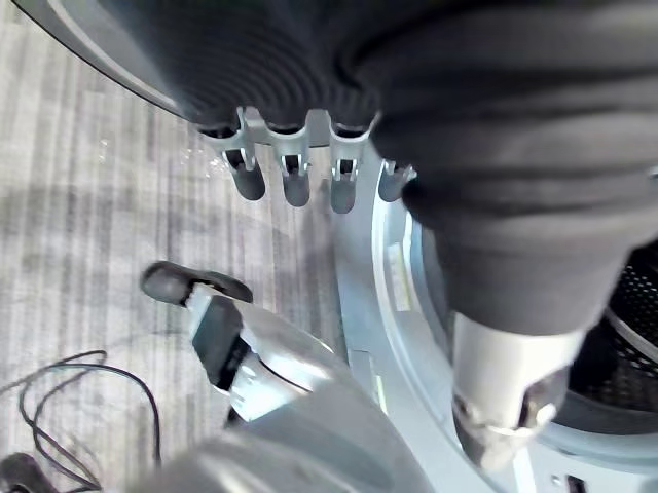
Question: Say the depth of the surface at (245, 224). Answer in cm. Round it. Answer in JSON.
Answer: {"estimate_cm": 63}

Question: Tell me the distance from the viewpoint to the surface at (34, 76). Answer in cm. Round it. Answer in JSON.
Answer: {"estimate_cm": 54}

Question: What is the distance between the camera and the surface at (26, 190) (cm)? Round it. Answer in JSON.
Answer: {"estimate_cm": 51}

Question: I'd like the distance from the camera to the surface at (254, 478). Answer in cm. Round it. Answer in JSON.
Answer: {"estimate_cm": 12}

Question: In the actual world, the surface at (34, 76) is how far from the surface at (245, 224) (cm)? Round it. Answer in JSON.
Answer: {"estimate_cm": 44}

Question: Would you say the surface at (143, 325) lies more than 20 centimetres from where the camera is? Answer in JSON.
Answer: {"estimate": true}

